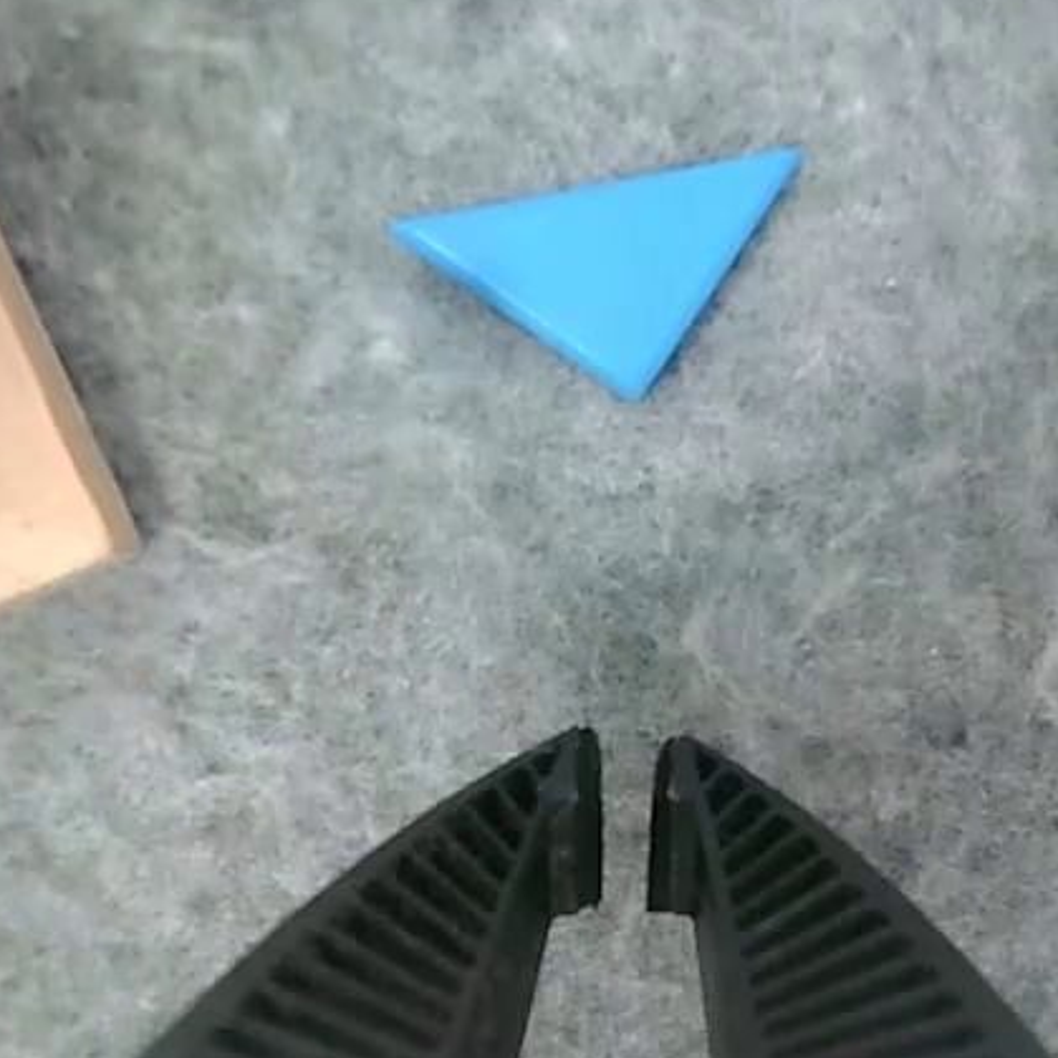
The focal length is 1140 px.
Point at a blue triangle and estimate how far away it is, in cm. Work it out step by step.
Location: (612, 266)
Edges: (594, 184), (634, 397)
Apparent size = sqrt((634 - 594)^2 + (397 - 184)^2) = 217 px
Physical size ≈ 2.5 cm
Depth = focal length * physical size / apparent size = 1140 * 2.5 / 217 = 13.1 cm
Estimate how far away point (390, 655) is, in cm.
13.9
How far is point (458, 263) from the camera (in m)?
0.13
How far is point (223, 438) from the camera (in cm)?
13.6
